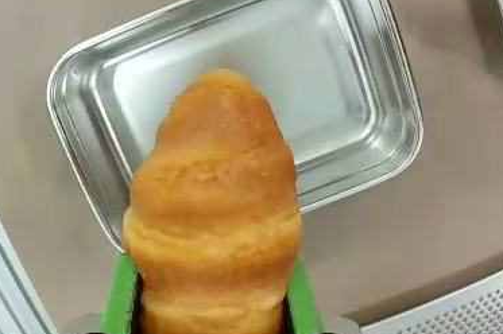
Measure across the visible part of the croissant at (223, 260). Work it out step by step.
Physical size ≈ 4.1 cm
Opposite edges: (132, 260), (294, 260)
Apparent size = 294 - 132 = 162 px
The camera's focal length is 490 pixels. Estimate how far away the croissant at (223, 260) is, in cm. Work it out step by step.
Distance from the camera = focal length * physical size / apparent size = 490 * 4.1 / 162 = 12.4 cm
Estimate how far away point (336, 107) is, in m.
0.299
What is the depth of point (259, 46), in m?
0.290
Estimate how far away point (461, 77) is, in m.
0.297
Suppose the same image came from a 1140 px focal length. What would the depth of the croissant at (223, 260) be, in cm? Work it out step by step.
Distance from the camera = focal length * physical size / apparent size = 1140 * 4.1 / 162 = 28.9 cm
